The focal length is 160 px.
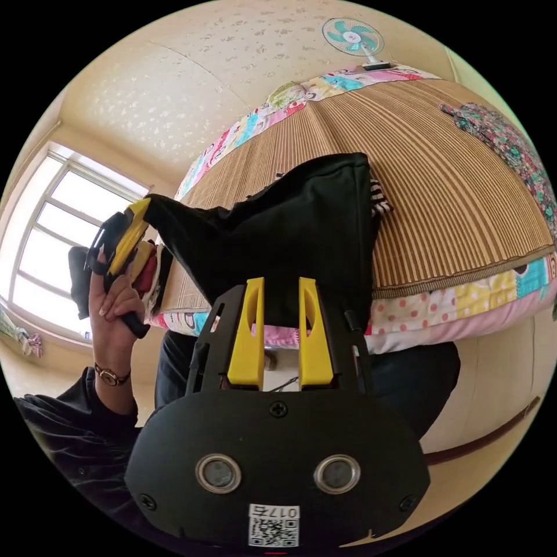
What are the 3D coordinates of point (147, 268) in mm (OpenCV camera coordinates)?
(-571, -69, 566)

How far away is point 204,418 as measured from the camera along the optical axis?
0.040 m

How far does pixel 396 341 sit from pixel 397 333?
1.2 centimetres

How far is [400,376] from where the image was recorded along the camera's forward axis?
15.5 cm

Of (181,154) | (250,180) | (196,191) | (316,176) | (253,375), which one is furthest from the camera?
(181,154)

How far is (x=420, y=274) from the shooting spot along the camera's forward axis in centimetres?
14.6

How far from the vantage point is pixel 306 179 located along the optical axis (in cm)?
24.4

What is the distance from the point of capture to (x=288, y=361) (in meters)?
0.913

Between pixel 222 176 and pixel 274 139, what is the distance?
0.899 feet

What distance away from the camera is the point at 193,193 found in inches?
31.30

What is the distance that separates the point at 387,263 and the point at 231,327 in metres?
0.188

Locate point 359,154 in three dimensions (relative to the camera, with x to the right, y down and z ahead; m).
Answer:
(0.133, -0.217, 0.200)

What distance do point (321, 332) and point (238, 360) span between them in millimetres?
42

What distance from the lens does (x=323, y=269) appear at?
7.40 inches

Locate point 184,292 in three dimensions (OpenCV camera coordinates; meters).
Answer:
(-0.297, 0.024, 0.459)

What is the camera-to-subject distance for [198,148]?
45.10 inches

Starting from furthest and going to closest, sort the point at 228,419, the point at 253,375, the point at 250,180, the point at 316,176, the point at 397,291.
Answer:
the point at 250,180 > the point at 316,176 > the point at 397,291 > the point at 253,375 > the point at 228,419

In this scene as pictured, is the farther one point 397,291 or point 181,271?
point 181,271

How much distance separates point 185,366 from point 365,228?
602mm

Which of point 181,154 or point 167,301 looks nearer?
point 167,301

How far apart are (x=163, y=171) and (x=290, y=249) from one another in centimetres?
212.4

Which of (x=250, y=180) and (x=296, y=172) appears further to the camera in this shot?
(x=250, y=180)

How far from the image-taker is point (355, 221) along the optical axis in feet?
0.585
